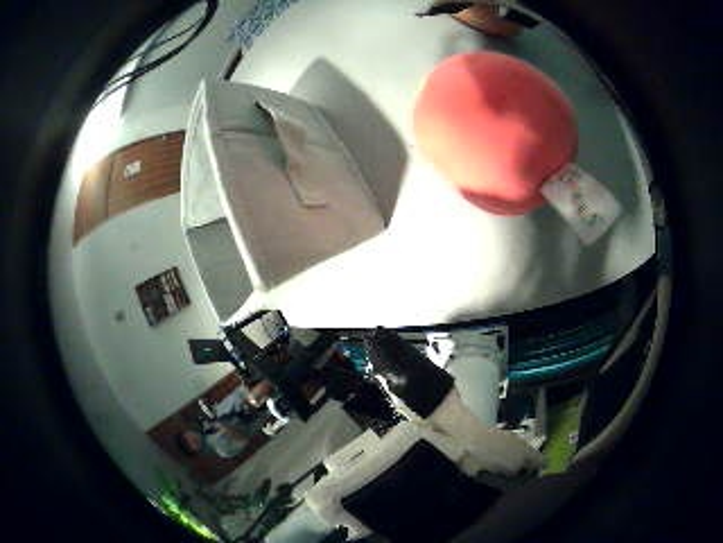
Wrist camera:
1. What depth does the camera see pixel (283, 157) at?
In this image, the depth of pixel (283, 157) is roughly 10.7 cm.
2. What's the z-distance of pixel (385, 132) from the camera?
Along the camera's viewing axis, pixel (385, 132) is 15.5 cm out.
3. At which pixel can you see the grey fabric container, and how far away, in centimetres?
(220, 177), 6.6 cm
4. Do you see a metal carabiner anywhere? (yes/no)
no
5. What's the spatial distance between pixel (407, 166) and the white table located at (430, 254)?
The white table located at (430, 254) lies at a distance from pixel (407, 166) of about 9.9 cm.
